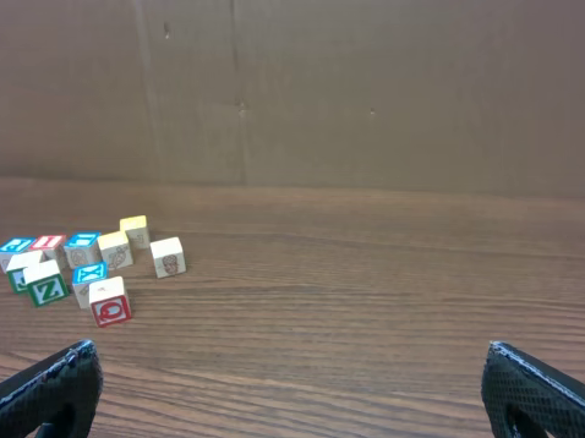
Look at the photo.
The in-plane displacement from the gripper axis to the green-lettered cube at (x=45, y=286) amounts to 240 mm left and 150 mm down.
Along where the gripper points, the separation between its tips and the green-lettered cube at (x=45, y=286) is 250 mm.
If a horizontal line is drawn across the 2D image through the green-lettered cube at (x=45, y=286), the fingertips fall below it.
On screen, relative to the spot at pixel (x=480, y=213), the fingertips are lower.
